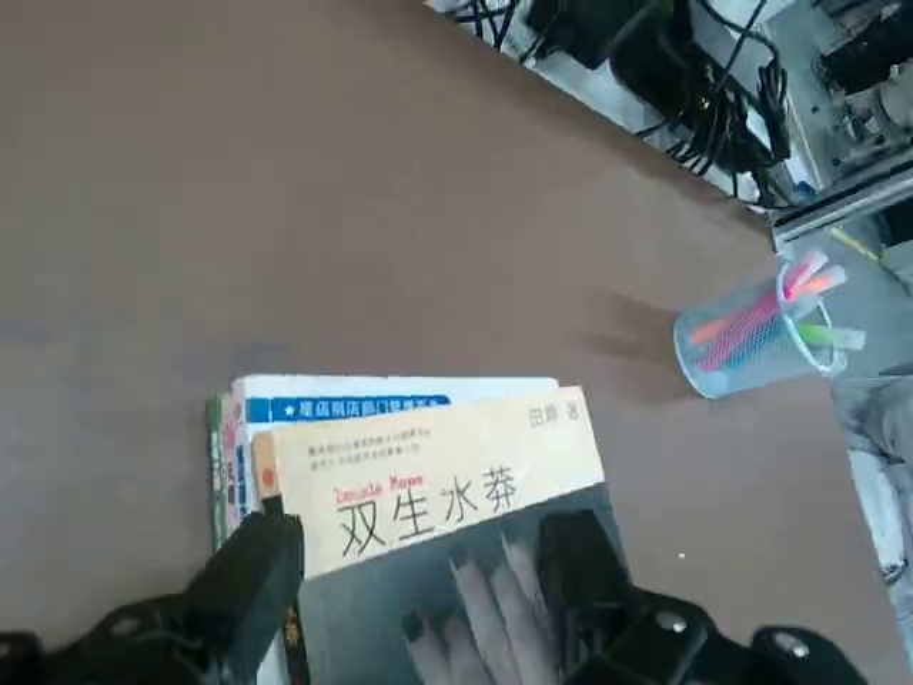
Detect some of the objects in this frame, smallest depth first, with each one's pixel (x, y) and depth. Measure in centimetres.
mesh pen holder: [746, 338]; 44.0 cm
green highlighter: [816, 336]; 44.7 cm

